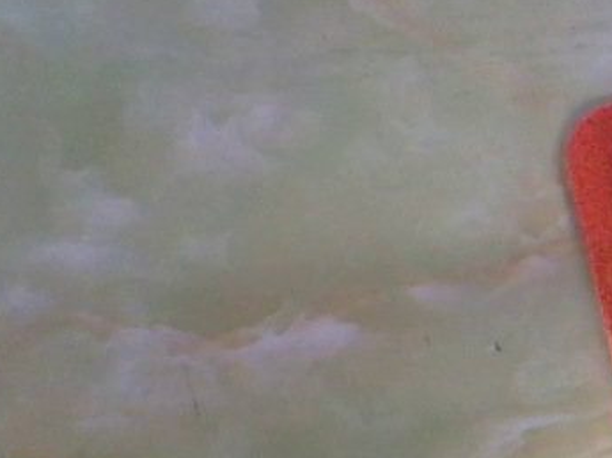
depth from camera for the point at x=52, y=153 Roughly 4.1 in.
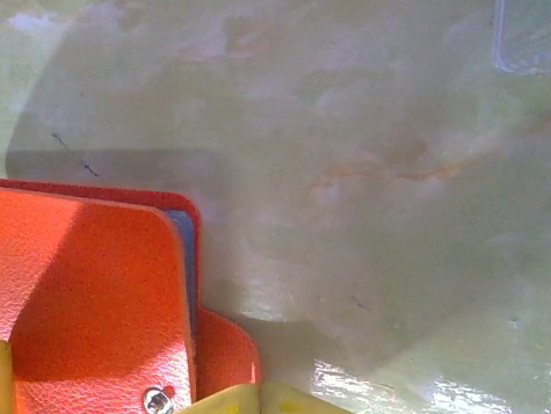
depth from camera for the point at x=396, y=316 Roughly 4.1 in.
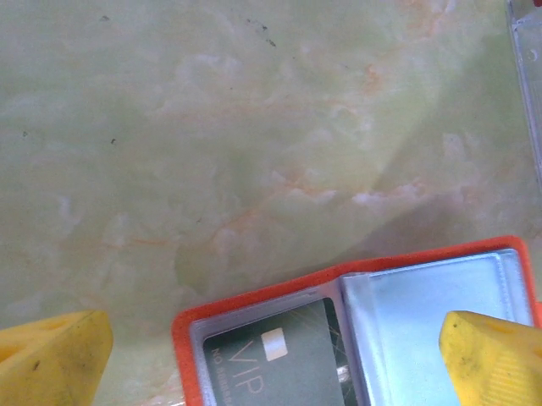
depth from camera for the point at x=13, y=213 Roughly 4.5 in.
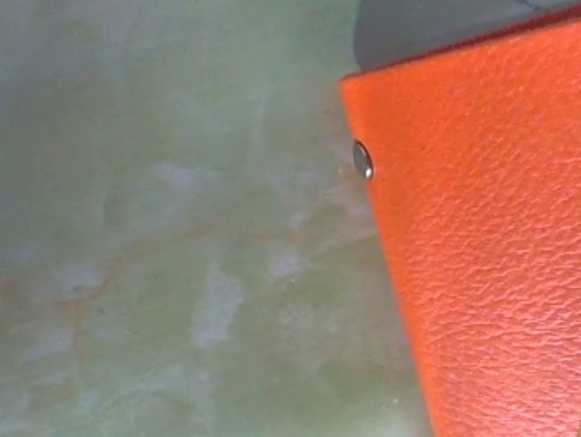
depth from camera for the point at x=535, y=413 Roughly 4.2 in.
